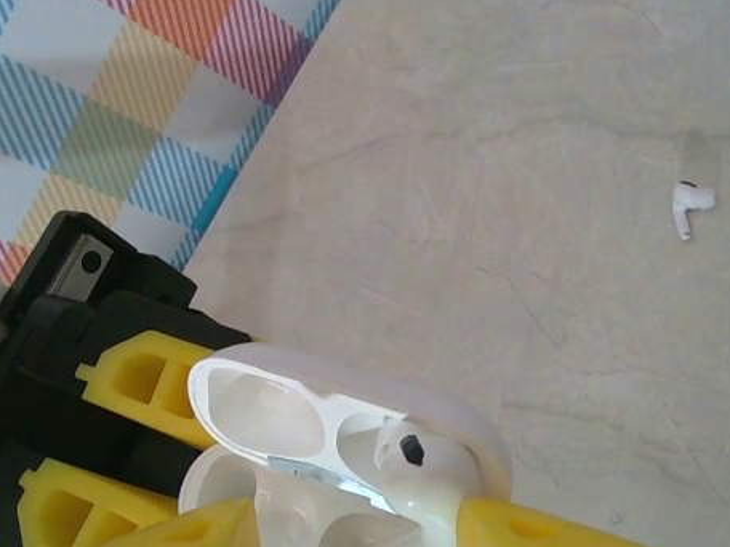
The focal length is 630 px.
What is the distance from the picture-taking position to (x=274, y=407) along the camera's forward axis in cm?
11.0

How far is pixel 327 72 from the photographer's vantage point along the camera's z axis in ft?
2.099

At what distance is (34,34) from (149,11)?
4.30 inches

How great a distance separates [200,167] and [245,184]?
0.266 feet

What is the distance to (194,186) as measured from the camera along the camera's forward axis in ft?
2.411

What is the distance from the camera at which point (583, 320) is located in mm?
388

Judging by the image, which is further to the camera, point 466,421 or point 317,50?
point 317,50

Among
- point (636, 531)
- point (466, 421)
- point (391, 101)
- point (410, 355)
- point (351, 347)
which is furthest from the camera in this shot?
point (391, 101)

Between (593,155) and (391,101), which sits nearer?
(593,155)

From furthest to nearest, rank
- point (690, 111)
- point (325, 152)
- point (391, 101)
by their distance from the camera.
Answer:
point (325, 152), point (391, 101), point (690, 111)

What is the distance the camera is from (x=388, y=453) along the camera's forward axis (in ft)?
0.323

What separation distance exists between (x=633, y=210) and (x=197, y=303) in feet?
1.493

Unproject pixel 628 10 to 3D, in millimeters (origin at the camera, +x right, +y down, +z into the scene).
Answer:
(177, -178, 431)

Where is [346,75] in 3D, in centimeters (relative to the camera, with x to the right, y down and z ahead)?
(-1.8, -19.2, 61.8)

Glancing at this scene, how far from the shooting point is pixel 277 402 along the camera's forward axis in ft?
0.360

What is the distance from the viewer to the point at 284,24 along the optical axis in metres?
0.704

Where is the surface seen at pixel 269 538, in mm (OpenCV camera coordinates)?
(-18, 51, 119)

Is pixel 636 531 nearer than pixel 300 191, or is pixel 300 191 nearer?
pixel 636 531

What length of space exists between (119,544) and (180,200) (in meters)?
0.696

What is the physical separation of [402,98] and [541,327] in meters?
0.253

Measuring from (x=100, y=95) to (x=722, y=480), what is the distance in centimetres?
61.5

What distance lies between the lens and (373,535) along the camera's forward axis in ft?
0.373

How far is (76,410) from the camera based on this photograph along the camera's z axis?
0.149 meters
